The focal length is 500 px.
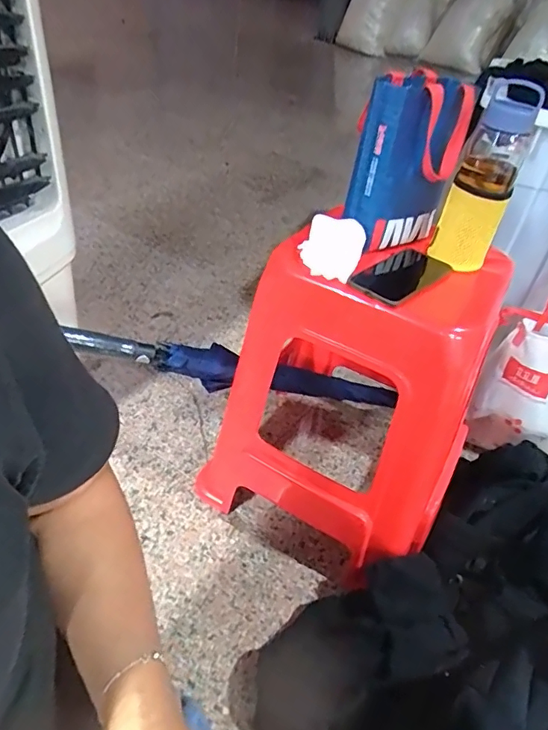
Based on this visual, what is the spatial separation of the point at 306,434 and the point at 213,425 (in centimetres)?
20.5

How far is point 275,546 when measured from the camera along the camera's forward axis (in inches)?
34.65

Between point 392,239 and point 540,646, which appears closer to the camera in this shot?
point 540,646

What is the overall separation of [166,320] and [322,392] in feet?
1.81

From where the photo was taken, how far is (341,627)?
0.72 m

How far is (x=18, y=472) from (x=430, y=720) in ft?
1.78

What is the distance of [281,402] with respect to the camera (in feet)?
3.71

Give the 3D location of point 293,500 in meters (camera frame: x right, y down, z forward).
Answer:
(0.031, 0.222, 0.813)

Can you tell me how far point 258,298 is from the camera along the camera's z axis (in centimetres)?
73.8

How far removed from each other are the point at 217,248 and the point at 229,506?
91.1cm

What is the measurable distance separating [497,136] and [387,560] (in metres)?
0.61

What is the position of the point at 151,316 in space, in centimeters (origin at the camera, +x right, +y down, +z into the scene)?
(-32.7, -13.0, 132.3)

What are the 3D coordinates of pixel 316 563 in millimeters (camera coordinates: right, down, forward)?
(73, 345, 860)

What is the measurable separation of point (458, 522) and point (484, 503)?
5.2cm

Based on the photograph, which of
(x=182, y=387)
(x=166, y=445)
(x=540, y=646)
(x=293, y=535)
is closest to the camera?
(x=540, y=646)

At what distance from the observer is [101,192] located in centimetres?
170.4

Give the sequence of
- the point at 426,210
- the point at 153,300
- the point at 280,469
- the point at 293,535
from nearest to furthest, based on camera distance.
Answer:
1. the point at 426,210
2. the point at 280,469
3. the point at 293,535
4. the point at 153,300

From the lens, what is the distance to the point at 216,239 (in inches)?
63.57

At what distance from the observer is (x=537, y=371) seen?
92.7 centimetres

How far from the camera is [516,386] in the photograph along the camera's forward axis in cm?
96.5

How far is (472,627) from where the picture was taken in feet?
2.31

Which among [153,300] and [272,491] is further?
[153,300]

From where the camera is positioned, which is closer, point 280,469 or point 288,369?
point 280,469
